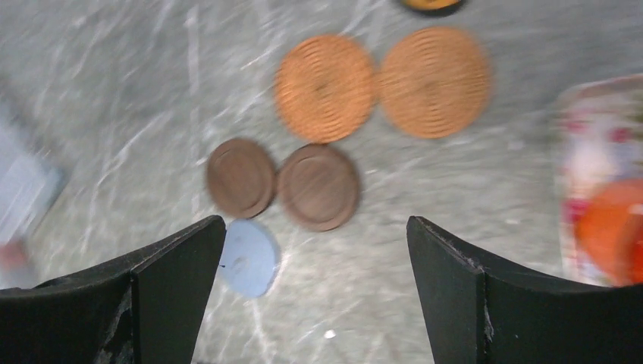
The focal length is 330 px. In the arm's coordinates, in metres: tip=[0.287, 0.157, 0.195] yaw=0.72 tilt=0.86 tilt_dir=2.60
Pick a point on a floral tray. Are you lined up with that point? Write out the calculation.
Floral tray: pixel (599, 144)
Going straight down, the gripper lands at: (385, 188)
Error right in the picture ≈ 0.174 m
Error up in the picture ≈ 0.041 m
Picture right, in the arm's axes = (cos(yaw), sin(yaw)) = (cos(0.72), sin(0.72)) = (0.752, 0.659)
Picture up, in the arm's axes = (-sin(yaw), cos(yaw)) = (-0.659, 0.752)
Move = error right × picture right + error up × picture up = 0.174 × (0.752, 0.659) + 0.041 × (-0.659, 0.752) = (0.104, 0.145) m
Target = tip + move = (0.287, 0.157) + (0.104, 0.145) = (0.391, 0.302) m
Length of the move = √(0.104² + 0.145²) = 0.178 m
Lined up (within 0.02 m)? 0.178 ≥ 0.02, so no
